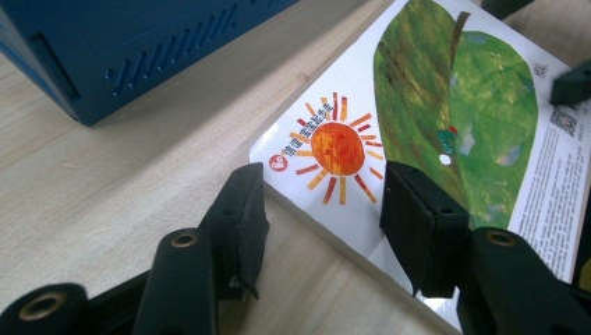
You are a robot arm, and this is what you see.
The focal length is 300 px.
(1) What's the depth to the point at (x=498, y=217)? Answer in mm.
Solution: From the lens, the point at (x=498, y=217) is about 110mm away.
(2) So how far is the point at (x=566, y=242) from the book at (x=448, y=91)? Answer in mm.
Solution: Going straight from the point at (x=566, y=242) to the book at (x=448, y=91) covers 77mm.
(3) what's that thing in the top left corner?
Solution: It's a blue plastic container, like a bin or basket, with slots in its side.
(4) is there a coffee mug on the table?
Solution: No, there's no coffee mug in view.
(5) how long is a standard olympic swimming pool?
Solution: An Olympic swimming pool is 50 meters long.
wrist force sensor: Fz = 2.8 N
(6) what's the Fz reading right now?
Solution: Fz is reading 2.8 N.
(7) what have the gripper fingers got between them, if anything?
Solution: The fingers are at the corner of a picture book, though it's hard to tell if they're gripping it firmly.
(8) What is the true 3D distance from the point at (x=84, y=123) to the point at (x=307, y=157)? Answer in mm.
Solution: Between the point at (x=84, y=123) and the point at (x=307, y=157), the distance is 79mm.
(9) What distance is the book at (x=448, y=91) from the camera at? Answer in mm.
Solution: The estimated depth of the book at (x=448, y=91) from the camera is 143mm.
